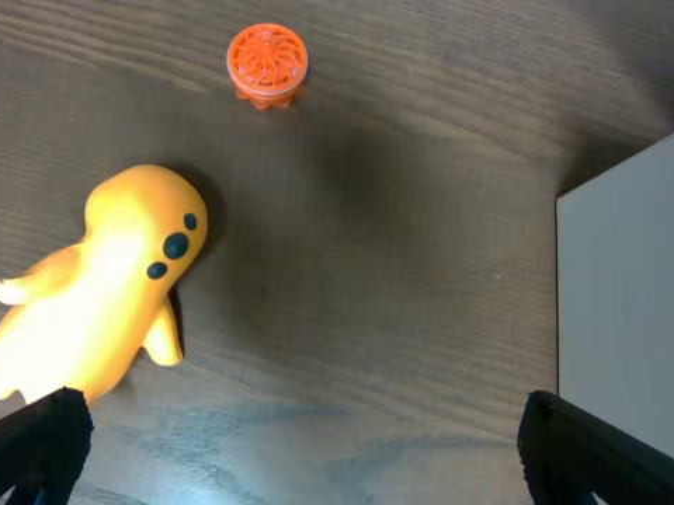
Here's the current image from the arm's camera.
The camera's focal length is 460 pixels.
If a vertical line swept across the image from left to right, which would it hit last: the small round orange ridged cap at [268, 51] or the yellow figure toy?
The small round orange ridged cap.
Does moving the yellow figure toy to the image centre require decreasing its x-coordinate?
No.
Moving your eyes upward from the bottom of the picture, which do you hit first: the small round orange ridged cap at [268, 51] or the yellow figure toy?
The yellow figure toy.
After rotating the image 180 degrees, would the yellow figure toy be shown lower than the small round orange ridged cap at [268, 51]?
No.
